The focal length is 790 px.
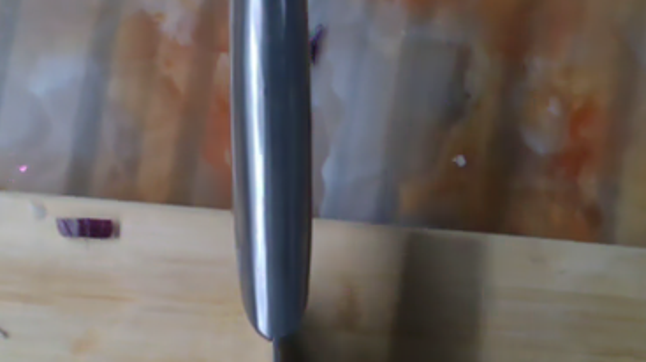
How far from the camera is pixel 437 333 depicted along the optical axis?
27.9 cm

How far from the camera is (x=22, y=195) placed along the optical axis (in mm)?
284

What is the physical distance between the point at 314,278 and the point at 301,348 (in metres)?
0.025

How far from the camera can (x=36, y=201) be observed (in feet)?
0.928

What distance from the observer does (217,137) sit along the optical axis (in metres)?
0.306

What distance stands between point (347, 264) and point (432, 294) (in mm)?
31

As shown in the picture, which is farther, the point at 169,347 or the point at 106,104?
the point at 106,104

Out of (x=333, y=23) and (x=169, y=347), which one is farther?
(x=333, y=23)

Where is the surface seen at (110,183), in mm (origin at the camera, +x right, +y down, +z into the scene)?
(-82, 1, 304)

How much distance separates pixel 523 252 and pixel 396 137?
64mm

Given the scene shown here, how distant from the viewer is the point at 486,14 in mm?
312

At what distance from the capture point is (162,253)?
0.281 meters

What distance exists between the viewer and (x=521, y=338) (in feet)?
0.913

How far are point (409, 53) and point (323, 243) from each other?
83 millimetres

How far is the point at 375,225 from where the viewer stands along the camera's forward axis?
0.284m

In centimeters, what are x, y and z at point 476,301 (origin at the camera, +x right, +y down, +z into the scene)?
(5.4, 4.2, 28.0)

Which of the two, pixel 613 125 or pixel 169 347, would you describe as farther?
pixel 613 125

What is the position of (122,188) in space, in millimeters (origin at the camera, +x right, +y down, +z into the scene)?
(-77, 3, 303)

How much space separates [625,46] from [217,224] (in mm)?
168

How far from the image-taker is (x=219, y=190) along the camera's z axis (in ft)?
0.996

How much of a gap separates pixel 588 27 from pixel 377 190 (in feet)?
0.333
